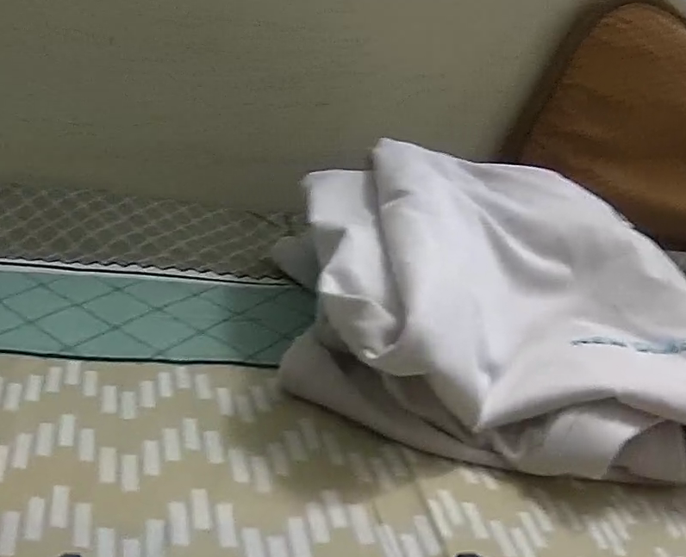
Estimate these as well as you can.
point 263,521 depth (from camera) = 17.1 cm
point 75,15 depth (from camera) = 30.9 cm
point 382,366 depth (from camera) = 18.9 cm
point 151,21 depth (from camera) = 32.4 cm
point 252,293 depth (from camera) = 29.8 cm
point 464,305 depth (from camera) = 22.3 cm
